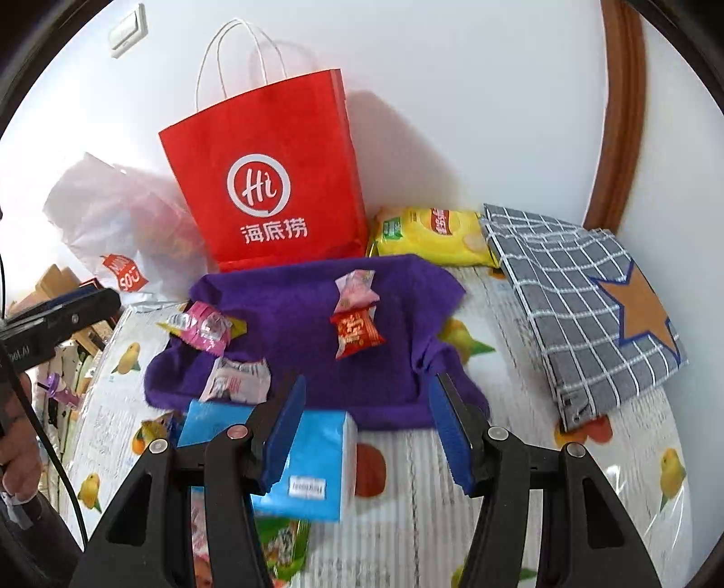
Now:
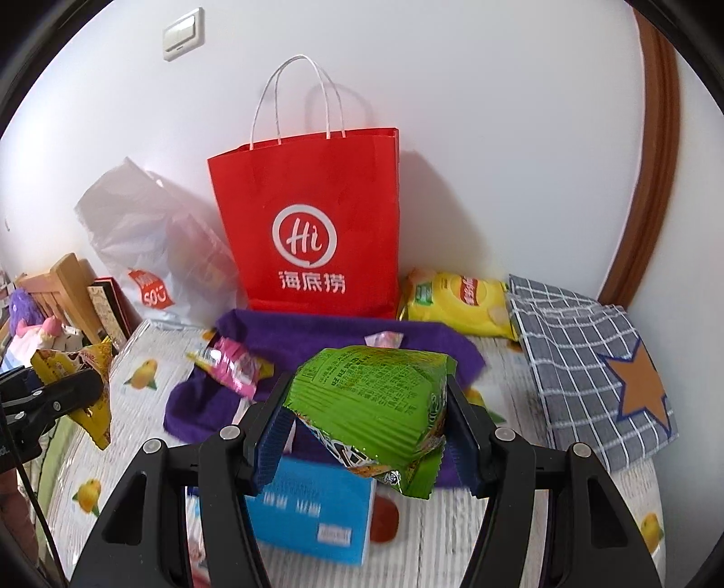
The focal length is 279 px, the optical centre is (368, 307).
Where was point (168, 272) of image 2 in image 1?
[136, 251]
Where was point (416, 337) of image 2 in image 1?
[389, 273]
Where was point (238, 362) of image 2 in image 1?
[206, 321]
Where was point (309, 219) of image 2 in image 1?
[260, 167]
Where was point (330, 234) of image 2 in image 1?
[282, 177]
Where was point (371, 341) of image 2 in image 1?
[341, 282]
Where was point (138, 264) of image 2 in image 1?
[108, 249]
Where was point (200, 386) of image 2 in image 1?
[177, 355]
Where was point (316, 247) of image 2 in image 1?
[271, 193]
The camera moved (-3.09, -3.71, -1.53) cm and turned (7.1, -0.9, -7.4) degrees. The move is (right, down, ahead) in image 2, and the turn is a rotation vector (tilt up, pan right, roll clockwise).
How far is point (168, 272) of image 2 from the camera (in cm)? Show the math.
Match in image 1: (136, 251)
Lens distortion: too large to triangulate
Estimated depth ≈ 32.7 cm
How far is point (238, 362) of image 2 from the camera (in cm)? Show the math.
Match in image 1: (206, 321)
Lens distortion: too large to triangulate
Estimated depth ≈ 29.7 cm
